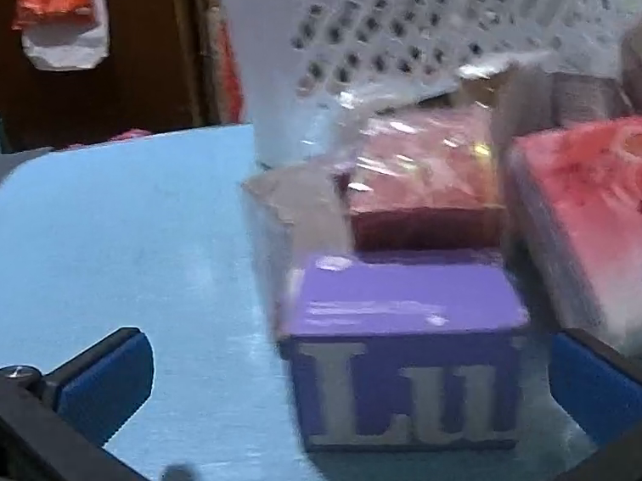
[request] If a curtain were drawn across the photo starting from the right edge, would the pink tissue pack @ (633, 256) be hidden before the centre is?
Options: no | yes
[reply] yes
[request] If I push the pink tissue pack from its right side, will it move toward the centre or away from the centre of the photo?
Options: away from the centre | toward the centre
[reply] toward the centre
